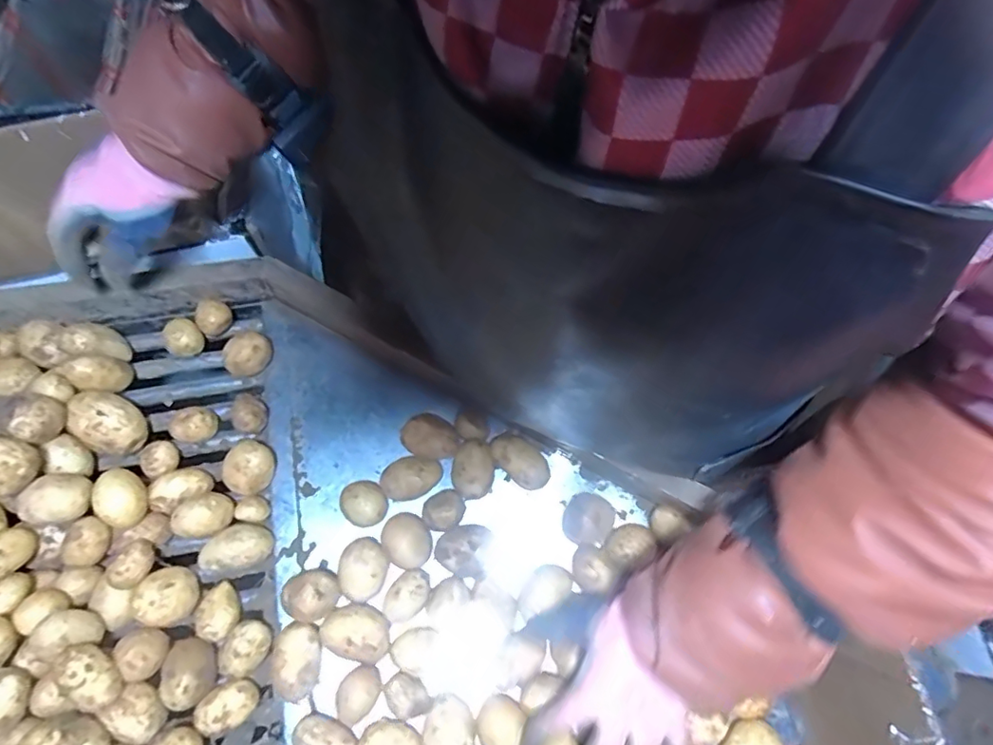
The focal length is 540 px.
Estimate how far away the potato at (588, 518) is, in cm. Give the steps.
Edge pixels: (562, 518), (615, 518)
Real span ≈ 5.1 cm
Apparent span = 615 - 562 = 53 px
Depth = focal length × real span / apparent span = 540 × 5.1 / 53 = 52.0 cm
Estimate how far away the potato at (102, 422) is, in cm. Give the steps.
Edge pixels: (65, 425), (148, 425)
Real span ≈ 7.9 cm
Apparent span = 148 - 65 = 83 px
Depth = focal length × real span / apparent span = 540 × 7.9 / 83 = 51.4 cm
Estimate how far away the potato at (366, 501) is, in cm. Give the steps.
Edge pixels: (339, 503), (388, 503)
Real span ≈ 4.7 cm
Apparent span = 388 - 339 = 49 px
Depth = focal length × real span / apparent span = 540 × 4.7 / 49 = 51.8 cm
